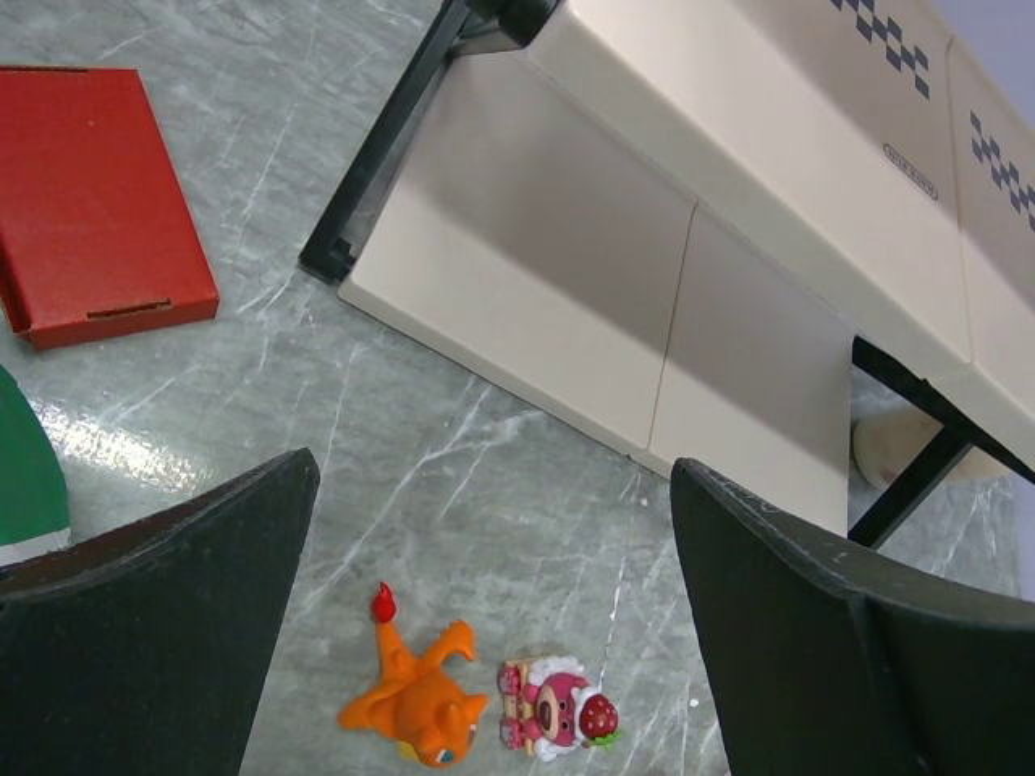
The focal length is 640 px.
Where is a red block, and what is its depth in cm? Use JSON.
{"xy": [102, 257], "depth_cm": 29.1}
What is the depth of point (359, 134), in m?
0.41
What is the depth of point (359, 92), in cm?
41.9
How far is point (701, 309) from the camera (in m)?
0.51
